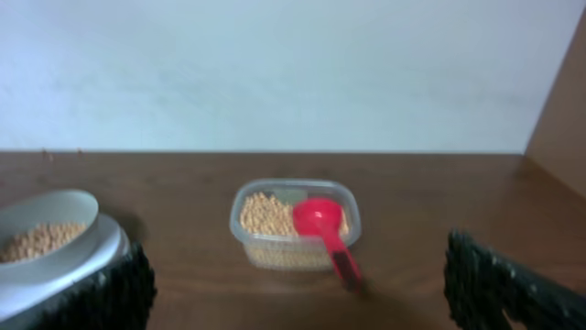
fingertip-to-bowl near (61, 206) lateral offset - left by 0.294 m
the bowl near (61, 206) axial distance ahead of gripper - 0.245 m
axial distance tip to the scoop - 0.260 m
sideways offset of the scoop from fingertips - right by 0.035 m
